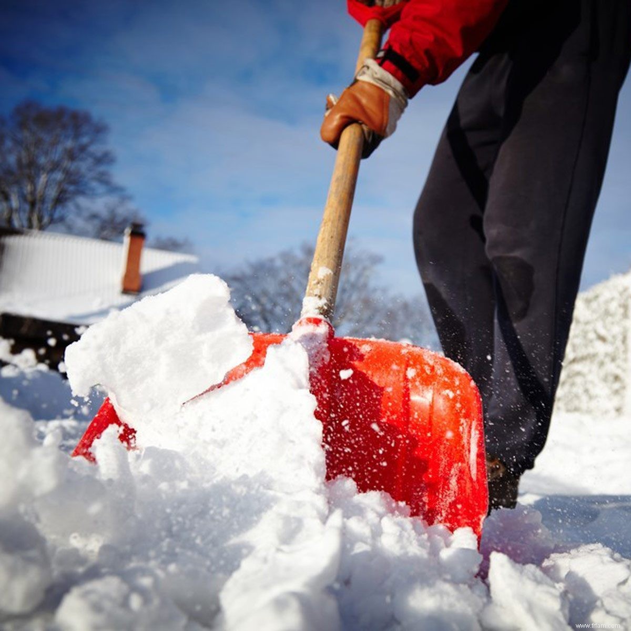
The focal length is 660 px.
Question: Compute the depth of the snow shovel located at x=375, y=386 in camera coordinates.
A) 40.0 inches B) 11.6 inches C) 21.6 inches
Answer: A

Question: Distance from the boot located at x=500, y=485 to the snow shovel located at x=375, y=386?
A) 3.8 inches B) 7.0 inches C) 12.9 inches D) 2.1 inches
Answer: C

